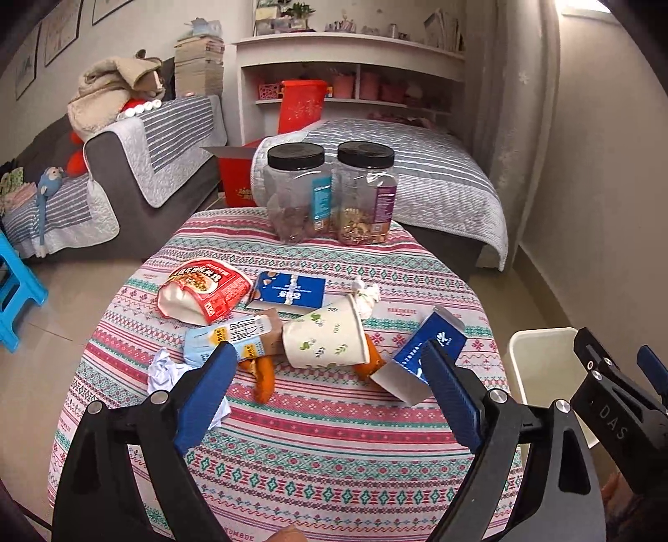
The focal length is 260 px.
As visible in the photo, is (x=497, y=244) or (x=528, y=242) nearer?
(x=497, y=244)

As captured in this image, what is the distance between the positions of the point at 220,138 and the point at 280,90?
380mm

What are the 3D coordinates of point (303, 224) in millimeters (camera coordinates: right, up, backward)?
(-43, 88, -431)

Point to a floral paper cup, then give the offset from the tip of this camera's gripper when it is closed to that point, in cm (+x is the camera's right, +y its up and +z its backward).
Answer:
[326,335], offset (-0.2, -2.5, -12.0)

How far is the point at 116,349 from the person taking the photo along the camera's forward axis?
0.27m

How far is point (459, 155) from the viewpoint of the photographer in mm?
567

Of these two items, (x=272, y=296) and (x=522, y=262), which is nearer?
(x=272, y=296)

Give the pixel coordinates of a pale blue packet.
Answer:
(225,338)

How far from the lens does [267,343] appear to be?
0.868 ft

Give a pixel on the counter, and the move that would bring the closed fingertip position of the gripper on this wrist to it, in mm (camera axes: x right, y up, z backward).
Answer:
(334,458), offset (5, -146, -76)

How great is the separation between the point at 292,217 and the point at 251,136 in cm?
85.0

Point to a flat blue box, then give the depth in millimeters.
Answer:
(288, 292), 342 millimeters

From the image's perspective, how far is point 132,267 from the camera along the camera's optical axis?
0.78m

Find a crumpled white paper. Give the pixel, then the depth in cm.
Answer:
(165, 370), 19.1 cm

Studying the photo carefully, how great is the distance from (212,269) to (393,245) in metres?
0.30

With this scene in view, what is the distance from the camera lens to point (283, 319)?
0.33 meters

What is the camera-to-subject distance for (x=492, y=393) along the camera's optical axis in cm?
6.8

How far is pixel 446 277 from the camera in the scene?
39.2 centimetres

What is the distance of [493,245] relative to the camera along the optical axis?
0.44 m

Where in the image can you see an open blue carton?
[422, 358]

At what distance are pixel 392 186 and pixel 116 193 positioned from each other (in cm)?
79.5

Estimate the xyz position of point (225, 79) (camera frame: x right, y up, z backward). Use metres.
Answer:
(-0.540, 1.028, -0.972)
